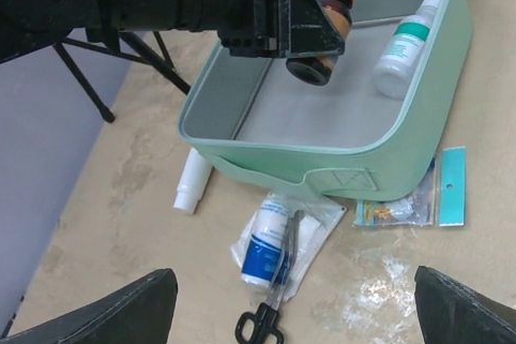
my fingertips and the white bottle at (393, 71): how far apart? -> approx 0.292 m
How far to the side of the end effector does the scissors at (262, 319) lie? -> Something like 0.031 m left.
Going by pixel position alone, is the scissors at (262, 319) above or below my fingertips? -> The scissors at (262, 319) appears below the fingertips in the photo.
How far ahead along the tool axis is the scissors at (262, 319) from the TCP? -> Roughly 0.109 m ahead of the tips.
